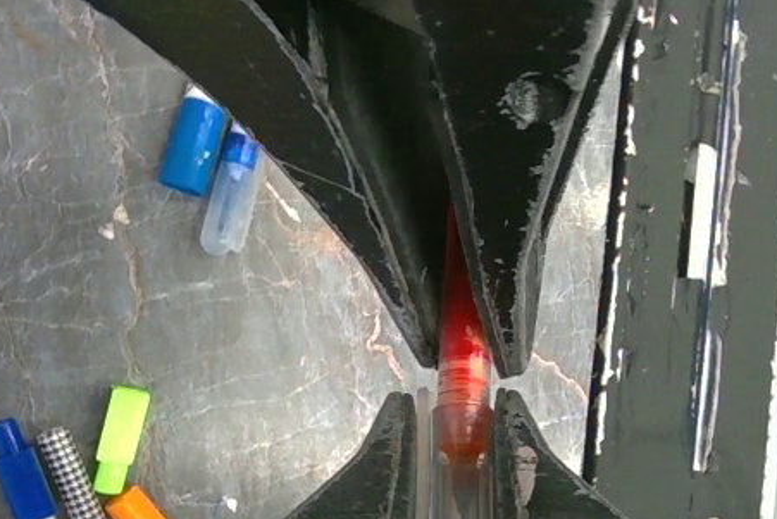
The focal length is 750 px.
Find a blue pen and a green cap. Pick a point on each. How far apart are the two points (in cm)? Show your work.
Blue pen: pixel (18, 468), depth ≈ 23.1 cm
Green cap: pixel (130, 404), depth ≈ 24.6 cm
Difference across the image ≈ 3.4 cm
Depth difference = 24.6 - 23.1 = 1.5 cm
Total distance = sqrt(difference across the image^2 + depth difference^2) = sqrt(3.4^2 + 1.5^2) = 3.7 cm
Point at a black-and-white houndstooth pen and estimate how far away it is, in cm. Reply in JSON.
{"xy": [57, 447], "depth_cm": 23.9}
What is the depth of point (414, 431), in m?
0.120
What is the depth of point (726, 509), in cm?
39.0
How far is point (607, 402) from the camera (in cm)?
35.6
